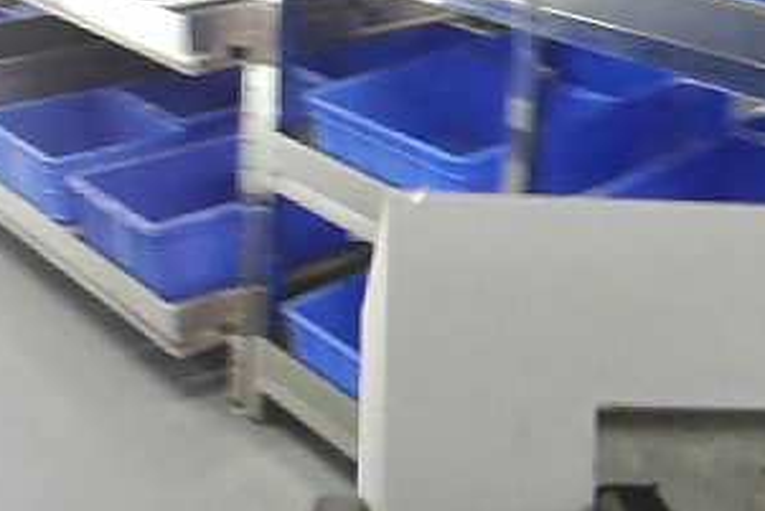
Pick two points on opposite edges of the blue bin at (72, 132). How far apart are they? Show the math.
Actual span ≈ 35.9 cm
Endpoints: (4, 185), (123, 94)
Span in the image = √((123 − 4)² + (185 − 94)²) = 150 px
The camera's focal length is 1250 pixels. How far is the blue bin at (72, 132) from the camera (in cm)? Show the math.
Depth = focal length × actual span ÷ span in the image = 1250 × 35.9 ÷ 150 = 299.2 cm
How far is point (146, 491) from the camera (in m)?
2.163
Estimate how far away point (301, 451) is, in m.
2.343
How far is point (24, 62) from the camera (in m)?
2.974
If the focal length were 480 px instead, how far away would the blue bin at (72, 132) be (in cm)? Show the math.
Depth = focal length × actual span ÷ span in the image = 480 × 35.9 ÷ 150 = 114.9 cm
